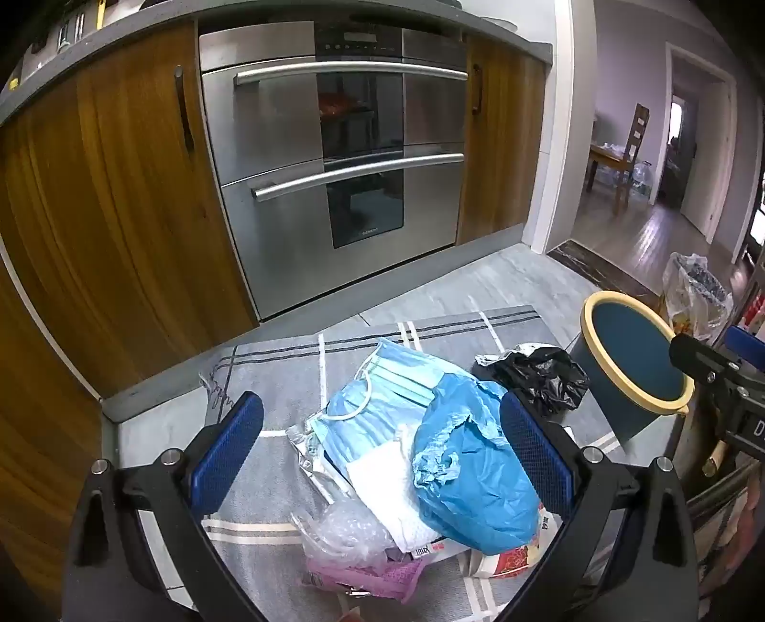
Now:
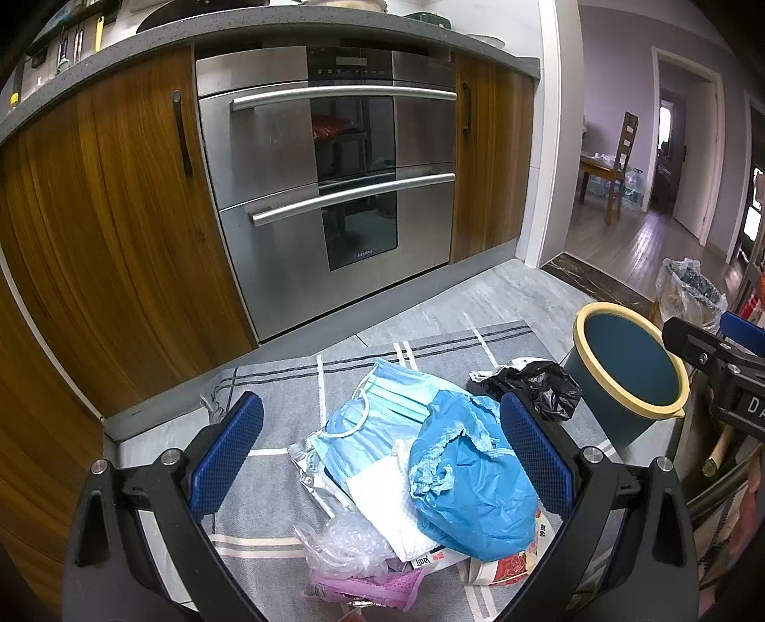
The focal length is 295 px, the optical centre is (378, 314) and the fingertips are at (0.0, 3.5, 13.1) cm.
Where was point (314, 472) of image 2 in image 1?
[313, 455]
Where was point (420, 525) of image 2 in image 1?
[422, 514]
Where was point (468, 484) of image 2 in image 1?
[473, 473]
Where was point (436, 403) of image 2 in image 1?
[442, 387]
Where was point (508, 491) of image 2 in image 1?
[512, 481]
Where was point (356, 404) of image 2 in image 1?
[359, 385]
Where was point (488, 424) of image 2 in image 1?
[494, 410]
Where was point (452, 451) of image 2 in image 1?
[457, 438]
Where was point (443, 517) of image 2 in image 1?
[447, 508]
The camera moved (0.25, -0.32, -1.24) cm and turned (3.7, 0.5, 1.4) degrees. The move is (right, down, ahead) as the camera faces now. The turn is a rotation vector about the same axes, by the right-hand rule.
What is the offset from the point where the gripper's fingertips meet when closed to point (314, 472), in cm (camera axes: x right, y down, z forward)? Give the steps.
Match in image 1: (313, 455)
Lens distortion: too large to triangulate
Depth: about 27.7 cm
Right of the camera: about -6.8 cm
Down from the camera: about 16.8 cm
From the fingertips = (right, down, depth) - fingertips = (-6.8, 16.8, 27.7) - (0.0, 3.5, 13.1) = (-6.8, 13.3, 14.6) cm
Between the fingers? no
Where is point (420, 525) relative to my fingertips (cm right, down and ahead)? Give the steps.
Match in image 1: (422, 514)
Lens distortion: too large to triangulate
Depth: about 18.4 cm
Right of the camera: about 3.3 cm
Down from the camera: about 16.3 cm
From the fingertips = (right, down, depth) - fingertips = (3.3, 16.3, 18.4) - (0.0, 3.5, 13.1) = (3.3, 12.8, 5.3) cm
Between the fingers? no
